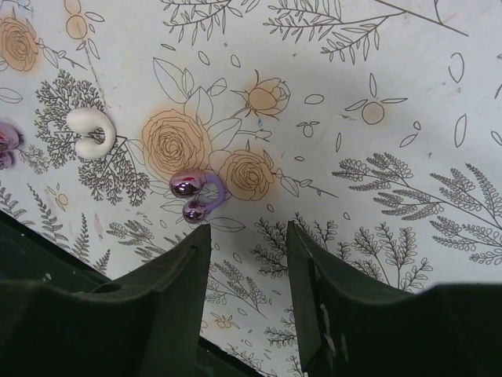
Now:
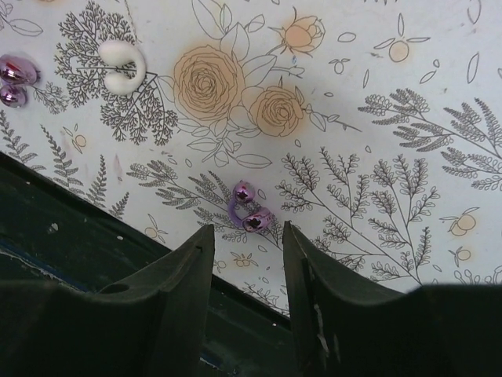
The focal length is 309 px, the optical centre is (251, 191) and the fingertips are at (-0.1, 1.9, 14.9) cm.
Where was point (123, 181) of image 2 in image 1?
[103, 238]
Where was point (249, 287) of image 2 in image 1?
[232, 349]
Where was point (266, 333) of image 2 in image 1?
out of view
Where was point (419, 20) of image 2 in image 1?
[393, 79]
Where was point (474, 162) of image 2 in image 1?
[471, 233]
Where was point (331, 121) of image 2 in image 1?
[304, 186]
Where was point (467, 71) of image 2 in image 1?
[454, 134]
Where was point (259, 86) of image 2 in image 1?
[226, 150]
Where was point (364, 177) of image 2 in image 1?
[344, 244]
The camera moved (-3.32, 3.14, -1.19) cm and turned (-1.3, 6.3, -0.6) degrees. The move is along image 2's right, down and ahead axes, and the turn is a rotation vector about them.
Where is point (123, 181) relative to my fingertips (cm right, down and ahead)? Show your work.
Match in image 1: (103, 238)
Lens distortion: small
With the camera's turn undone = (103, 238) rotated by (1.3, -6.3, 0.6) degrees = (59, 232)
Disparity in x = 59 - 123 = -64 px
Pixels from centre = 59 - 251 = -192 px
Depth = (focal length * move right - pixels from centre * move ahead) / disparity = (309 * (-3.32) - (-192) * (-1.19)) / (-64) = (-1025.88 - 228.48) / (-64) = -1254.36 / (-64) = 19.6 cm
Right of the camera = (x - centre x) * depth / focal length = (123 - 251) * 19.6 / 309 = -8.1 cm
Down from the camera = (y - centre y) * depth / focal length = (181 - 191) * 19.6 / 309 = -0.6 cm
From the fingertips = (right, down, depth) - fingertips = (-8.1, -0.6, 19.6) - (-0.1, 1.9, 14.9) = (-8.0, -2.5, 4.7) cm
If I closed now, would that point be between the fingertips? no
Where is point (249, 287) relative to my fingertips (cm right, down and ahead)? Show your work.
Match in image 1: (232, 349)
Lens distortion: small
With the camera's turn undone = (232, 349) rotated by (1.3, -6.3, 0.6) degrees = (196, 342)
Disparity in y = 342 - 287 = 55 px
Pixels from centre = 342 - 191 = 151 px
Depth = (focal length * move down - pixels from centre * move ahead) / disparity = (309 * 3.14 - 151 * (-1.19)) / 55 = (970.26 - (-179.69)) / 55 = 1149.95 / 55 = 20.9 cm
Right of the camera = (x - centre x) * depth / focal length = (249 - 251) * 20.9 / 309 = -0.1 cm
Down from the camera = (y - centre y) * depth / focal length = (287 - 191) * 20.9 / 309 = 6.5 cm
From the fingertips = (right, down, depth) - fingertips = (-0.1, 6.5, 20.9) - (-0.1, 1.9, 14.9) = (0.0, 4.6, 6.0) cm
If I closed now, would that point be between the fingertips? no
